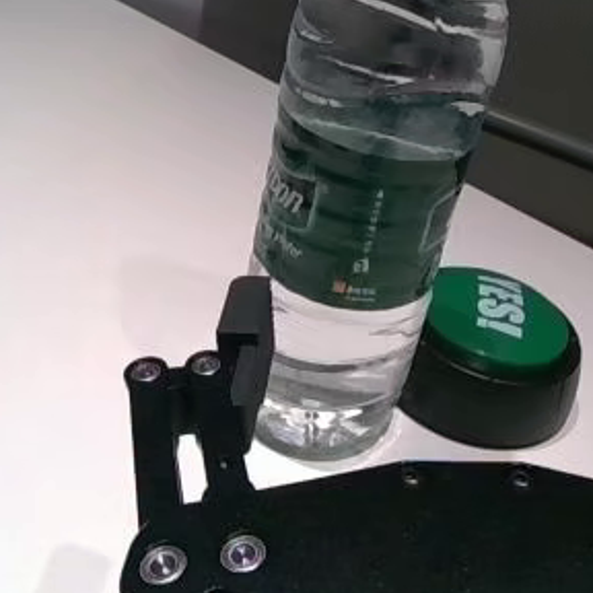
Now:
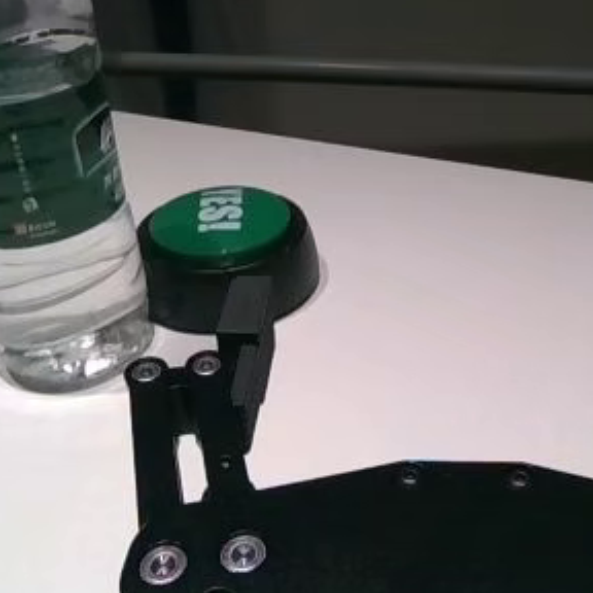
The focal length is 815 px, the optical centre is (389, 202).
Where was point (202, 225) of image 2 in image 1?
[482, 319]
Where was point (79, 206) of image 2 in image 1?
[401, 281]
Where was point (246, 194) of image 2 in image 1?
[526, 295]
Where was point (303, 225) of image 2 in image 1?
[575, 359]
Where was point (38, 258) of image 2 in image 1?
[341, 321]
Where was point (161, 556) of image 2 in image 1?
on the gripper
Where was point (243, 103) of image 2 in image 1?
hidden
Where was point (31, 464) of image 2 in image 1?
hidden
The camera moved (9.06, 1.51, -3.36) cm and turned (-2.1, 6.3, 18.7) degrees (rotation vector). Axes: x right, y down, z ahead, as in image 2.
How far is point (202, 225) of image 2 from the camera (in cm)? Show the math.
Match in image 1: (482, 319)
Lens distortion: small
Corrected for the turn = (482, 319) rotated by (2.1, -6.3, -18.7) degrees = (421, 267)
Shift in x = 421 - 202 = 219 px
Pixels from centre = 421 - 389 = 32 px
Depth = (focal length · move right - pixels from centre · move ahead) / shift = (815 · 9.06 - 32 · (-3.36)) / 219 = (7383.9 - (-107.52)) / 219 = 7491.42 / 219 = 34.2 cm
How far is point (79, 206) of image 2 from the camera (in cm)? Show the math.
Match in image 1: (401, 281)
Lens distortion: small
Corrected for the turn = (401, 281) rotated by (2.1, -6.3, -18.7) degrees = (333, 258)
Shift in x = 333 - 79 = 254 px
Pixels from centre = 333 - 389 = -56 px
Depth = (focal length · move right - pixels from centre · move ahead) / shift = (815 · 9.06 - (-56) · (-3.36)) / 254 = (7383.9 - 188.16) / 254 = 7195.74 / 254 = 28.3 cm
